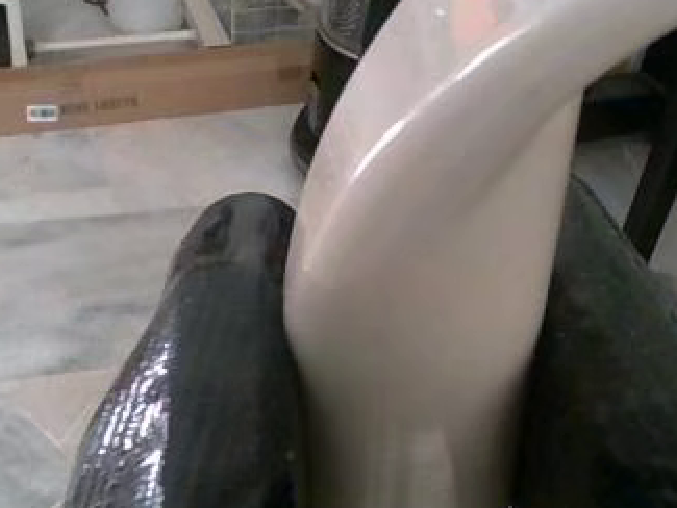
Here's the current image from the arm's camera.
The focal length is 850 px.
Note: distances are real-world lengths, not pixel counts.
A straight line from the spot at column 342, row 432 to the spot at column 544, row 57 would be 3.3cm long.
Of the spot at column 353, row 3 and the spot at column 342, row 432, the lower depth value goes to the spot at column 342, row 432.
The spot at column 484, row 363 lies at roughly 6.4cm from the camera.
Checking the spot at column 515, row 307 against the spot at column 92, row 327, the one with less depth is the spot at column 515, row 307.
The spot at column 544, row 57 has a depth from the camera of 6.5cm.
